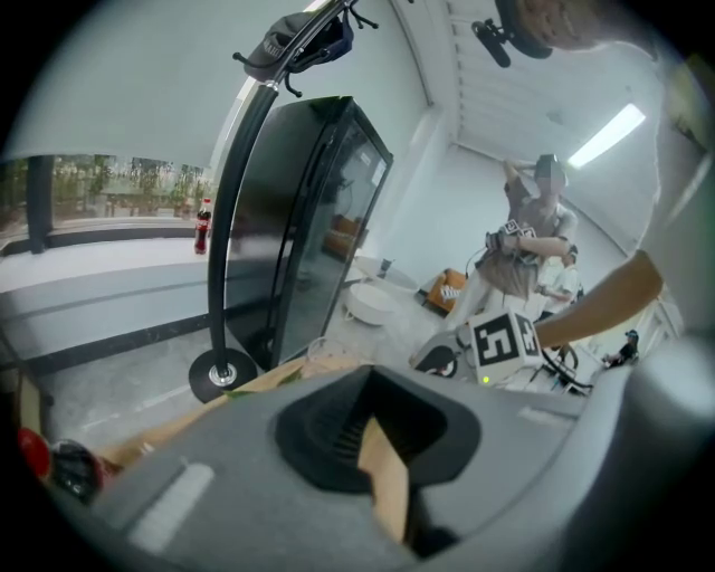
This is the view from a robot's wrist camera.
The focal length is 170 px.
how about point (409, 232), is it farther than 1 m from the camera -> yes
Could you estimate how far point (288, 329) is from the camera? Give it in metres. -> 0.57 m
Point (346, 308) — depth? Give it in metres. -> 1.40 m
What's the depth to point (285, 183)? Give it in metres. -> 0.40 m
What depth would a depth sensor at the camera report for point (336, 307)? Give it in metres. -> 1.35 m
In the actual world, point (336, 307) is how far from point (346, 308)? Give it in metres. -> 0.09 m
